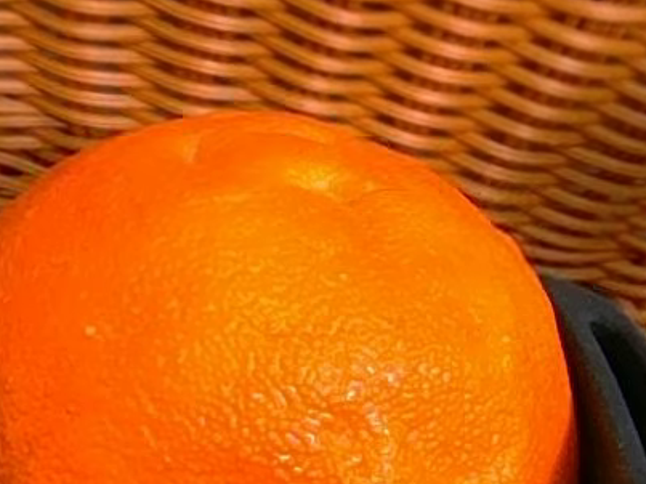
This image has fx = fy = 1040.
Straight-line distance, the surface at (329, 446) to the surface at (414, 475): 0.8cm.
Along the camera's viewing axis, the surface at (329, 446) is 8.7cm out.
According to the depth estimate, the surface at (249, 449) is 8.6cm from the camera.
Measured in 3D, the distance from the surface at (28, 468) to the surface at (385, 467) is 3.1cm.
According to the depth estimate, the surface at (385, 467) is 8.8cm from the camera.
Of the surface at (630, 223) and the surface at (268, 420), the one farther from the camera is the surface at (630, 223).
